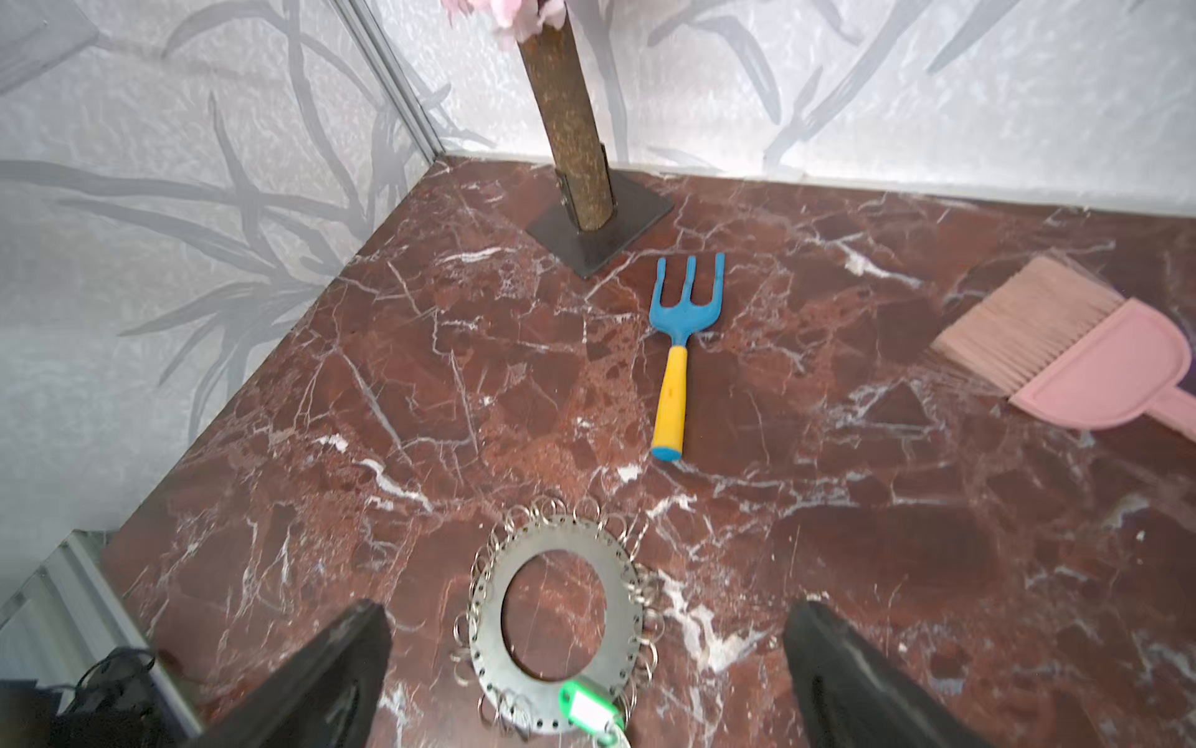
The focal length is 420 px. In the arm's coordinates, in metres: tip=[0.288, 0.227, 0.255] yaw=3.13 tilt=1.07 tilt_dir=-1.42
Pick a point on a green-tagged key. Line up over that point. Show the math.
Green-tagged key: at (587, 710)
Where the gripper would land: (684, 658)
Offset right in the picture ~ -0.067 m
Offset up in the picture ~ -0.028 m
Picture right, in the arm's axes = (cos(yaw), sin(yaw)) = (cos(3.13), sin(3.13)) = (-1.000, 0.012)
Picture up, in the arm's axes = (-sin(yaw), cos(yaw)) = (-0.012, -1.000)
Move = offset right * picture right + offset up * picture up = -0.067 * (-1.000, 0.012) + (-0.028) * (-0.012, -1.000) = (0.067, 0.027) m
Target = tip + move = (0.288, 0.227) + (0.067, 0.027) = (0.355, 0.254) m
Distance to move = sqrt(0.067**2 + 0.027**2) = 0.072 m
Lined up before the move (within 0.02 m)? 0.072 >= 0.02, so no
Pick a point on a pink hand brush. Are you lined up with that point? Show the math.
Pink hand brush: at (1077, 336)
Where the gripper would land: (684, 658)
Offset right in the picture ~ 0.319 m
Offset up in the picture ~ 0.196 m
Picture right, in the arm's axes = (cos(yaw), sin(yaw)) = (cos(3.13), sin(3.13)) = (-1.000, 0.012)
Picture up, in the arm's axes = (-sin(yaw), cos(yaw)) = (-0.012, -1.000)
Move = offset right * picture right + offset up * picture up = 0.319 * (-1.000, 0.012) + 0.196 * (-0.012, -1.000) = (-0.321, -0.192) m
Target = tip + move = (0.288, 0.227) + (-0.321, -0.192) = (-0.033, 0.035) m
Distance to move = sqrt((-0.321)**2 + (-0.192)**2) = 0.374 m
Lined up (within 0.02 m)? 0.374 >= 0.02, so no
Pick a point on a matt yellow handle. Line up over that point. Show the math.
Matt yellow handle: at (670, 411)
Where the gripper would land: (684, 658)
Offset right in the picture ~ 0.010 m (measured in the arm's xy plane; from this camera angle, the point appears left of the landing spot)
Offset up in the picture ~ 0.169 m
Picture right, in the arm's axes = (cos(yaw), sin(yaw)) = (cos(3.13), sin(3.13)) = (-1.000, 0.012)
Picture up, in the arm's axes = (-sin(yaw), cos(yaw)) = (-0.012, -1.000)
Move = offset right * picture right + offset up * picture up = 0.010 * (-1.000, 0.012) + 0.169 * (-0.012, -1.000) = (-0.012, -0.169) m
Target = tip + move = (0.288, 0.227) + (-0.012, -0.169) = (0.276, 0.058) m
Distance to move = sqrt((-0.012)**2 + (-0.169)**2) = 0.169 m
Lined up before the move (within 0.02 m)? 0.169 >= 0.02, so no
